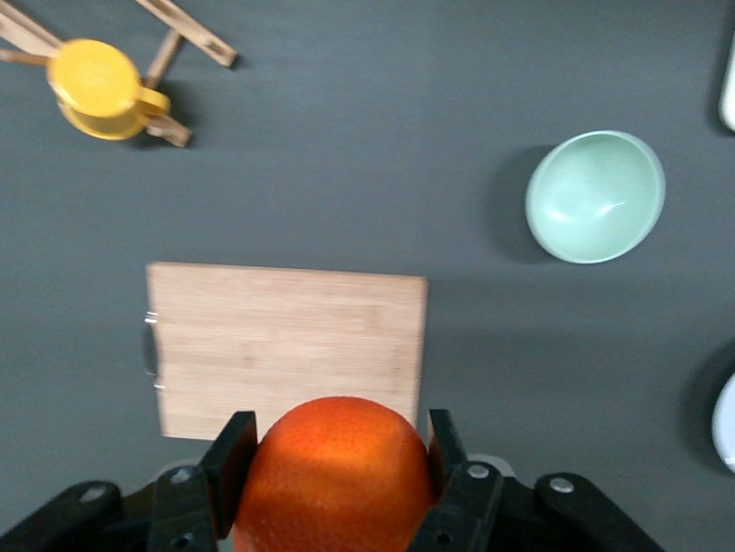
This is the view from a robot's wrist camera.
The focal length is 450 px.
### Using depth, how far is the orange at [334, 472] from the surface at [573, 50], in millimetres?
500 millimetres.

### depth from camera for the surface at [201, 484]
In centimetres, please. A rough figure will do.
11 centimetres.

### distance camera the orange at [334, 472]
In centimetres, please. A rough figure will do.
13 centimetres.

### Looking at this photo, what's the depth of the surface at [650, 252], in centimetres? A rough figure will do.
52 centimetres.

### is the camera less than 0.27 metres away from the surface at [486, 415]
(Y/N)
N.

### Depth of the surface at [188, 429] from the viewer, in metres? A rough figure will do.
0.59 metres.

